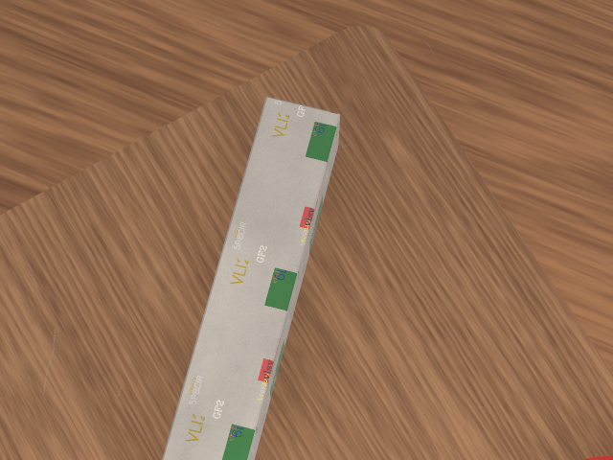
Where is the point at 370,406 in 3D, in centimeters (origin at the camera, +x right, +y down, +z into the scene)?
(3.2, 9.0, 73.2)

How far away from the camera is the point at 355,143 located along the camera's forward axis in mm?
777

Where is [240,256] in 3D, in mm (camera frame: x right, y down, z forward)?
(-32, 13, 708)

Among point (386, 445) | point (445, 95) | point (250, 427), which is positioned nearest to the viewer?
point (250, 427)

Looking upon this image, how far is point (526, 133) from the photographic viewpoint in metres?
0.78

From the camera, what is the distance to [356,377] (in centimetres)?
73.7

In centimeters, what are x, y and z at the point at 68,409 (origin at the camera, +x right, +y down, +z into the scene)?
(-12.1, 9.1, 73.1)

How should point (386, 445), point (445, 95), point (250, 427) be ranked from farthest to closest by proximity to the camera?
point (445, 95) > point (386, 445) > point (250, 427)

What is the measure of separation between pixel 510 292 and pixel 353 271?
0.270ft

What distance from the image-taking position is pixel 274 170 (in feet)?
2.37

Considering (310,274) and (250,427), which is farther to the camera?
(310,274)

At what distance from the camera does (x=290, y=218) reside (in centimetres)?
71.4

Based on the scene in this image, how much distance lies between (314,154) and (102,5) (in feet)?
0.54

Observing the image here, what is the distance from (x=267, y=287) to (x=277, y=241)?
0.02 m

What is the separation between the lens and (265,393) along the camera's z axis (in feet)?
2.27

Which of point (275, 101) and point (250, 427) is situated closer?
point (250, 427)

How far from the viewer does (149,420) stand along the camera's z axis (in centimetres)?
73.0

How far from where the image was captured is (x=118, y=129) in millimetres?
780

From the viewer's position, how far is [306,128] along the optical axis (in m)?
0.73

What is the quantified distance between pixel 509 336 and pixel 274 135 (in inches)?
6.26

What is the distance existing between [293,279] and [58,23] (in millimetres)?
213

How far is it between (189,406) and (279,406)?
0.06 metres
